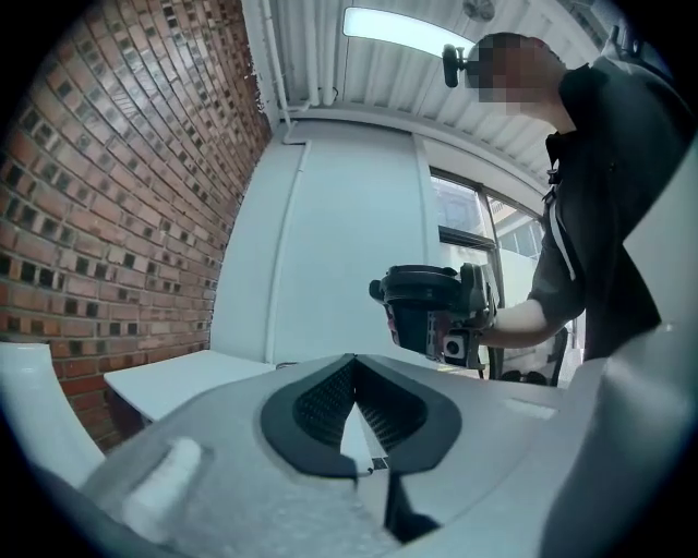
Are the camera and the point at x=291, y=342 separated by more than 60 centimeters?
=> Yes
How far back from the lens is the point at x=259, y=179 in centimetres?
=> About 102.2 centimeters
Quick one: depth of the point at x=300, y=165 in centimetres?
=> About 104.9 centimeters
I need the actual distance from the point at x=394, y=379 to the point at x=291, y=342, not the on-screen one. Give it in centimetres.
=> About 88.9 centimeters
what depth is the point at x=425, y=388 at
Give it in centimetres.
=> About 6.3 centimeters
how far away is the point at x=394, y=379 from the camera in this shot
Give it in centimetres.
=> About 7.4 centimeters
